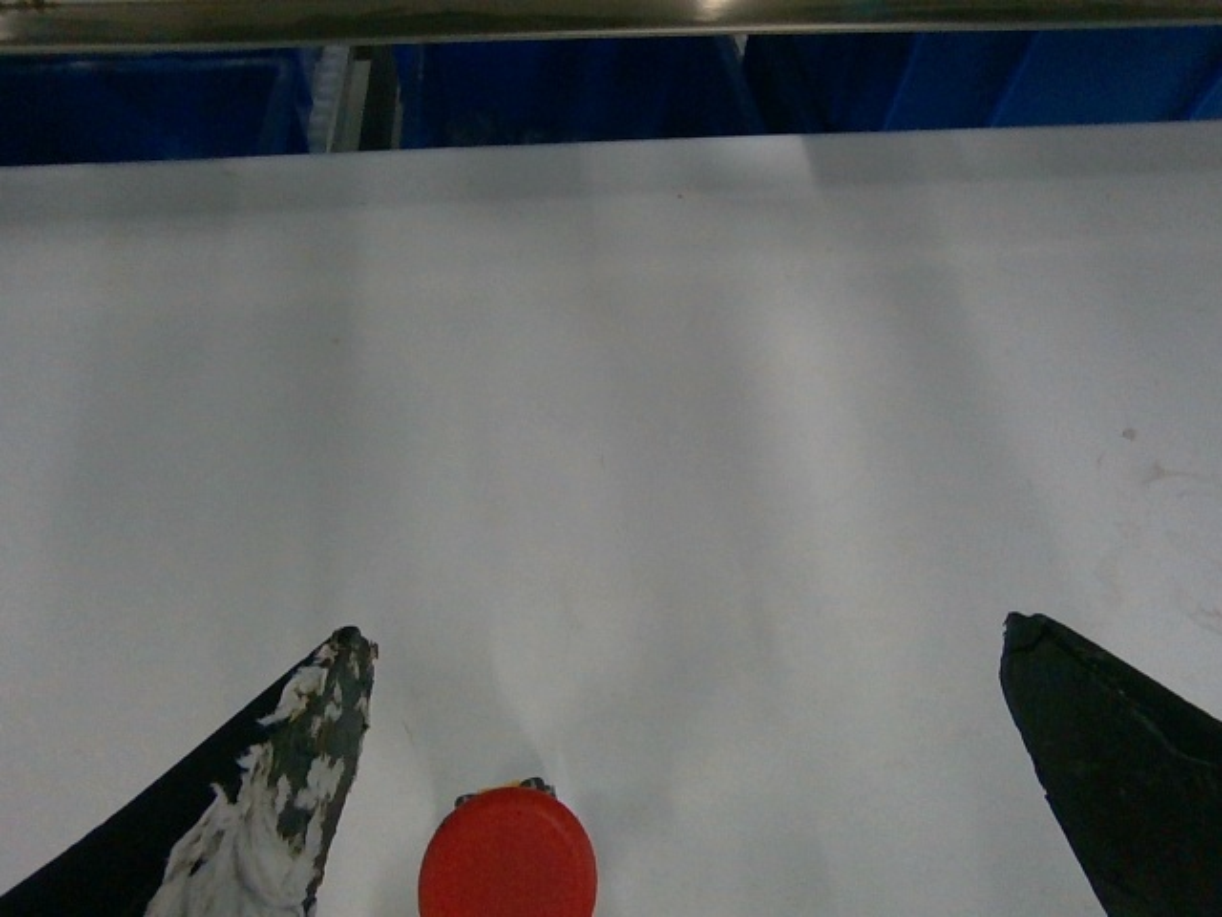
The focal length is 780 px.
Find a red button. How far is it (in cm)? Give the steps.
Pixel: (506, 860)
Edges: (428, 847), (592, 847)
Size in the image = 592 - 428 = 164 px
Actual size: about 3.3 cm
Depth = focal length * actual size / size in the image = 780 * 3.3 / 164 = 15.7 cm
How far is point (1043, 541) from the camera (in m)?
0.279
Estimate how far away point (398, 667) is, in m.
0.245
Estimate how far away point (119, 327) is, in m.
0.293
